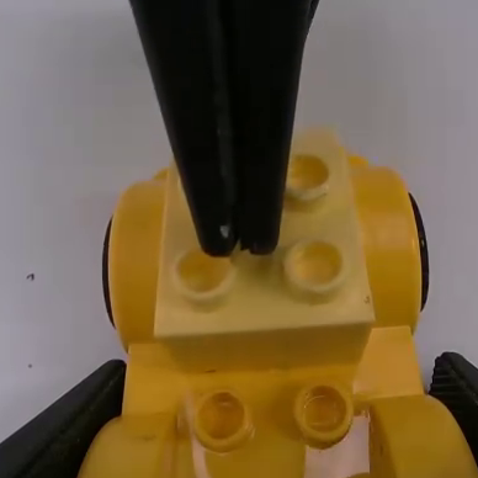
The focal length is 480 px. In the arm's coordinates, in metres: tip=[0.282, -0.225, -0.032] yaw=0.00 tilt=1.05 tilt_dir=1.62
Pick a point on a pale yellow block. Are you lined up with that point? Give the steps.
Pale yellow block: pixel (263, 322)
Going straight down, the gripper lands at: (282, 384)
Offset right in the picture ≈ 0.000 m
Offset up in the picture ≈ 0.003 m
Picture right, in the arm's axes = (cos(yaw), sin(yaw)) = (cos(0.00), sin(0.00)) = (1.000, 0.000)
Picture up, in the arm's axes = (-sin(yaw), cos(yaw)) = (0.000, 1.000)
Move = offset right * picture right + offset up * picture up = 0.000 * (1.000, 0.000) + 0.003 * (0.000, 1.000) = (0.000, 0.003) m
New position = tip + move = (0.282, -0.225) + (0.000, 0.003) = (0.282, -0.222) m
Length of the move = sqrt(0.000^2 + 0.003^2) = 0.003 m
Lined up (within 0.02 m)? 0.003 < 0.02, so yes
